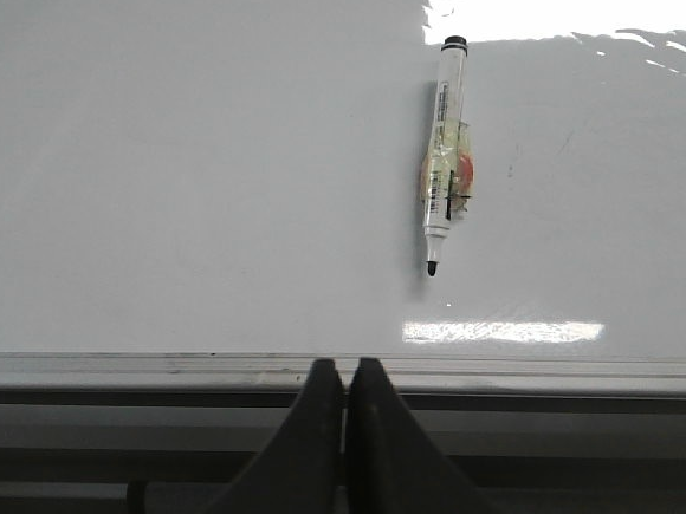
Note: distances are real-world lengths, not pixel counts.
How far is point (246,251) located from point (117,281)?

0.074 meters

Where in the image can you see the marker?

(446,153)

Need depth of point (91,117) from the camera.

0.356 meters

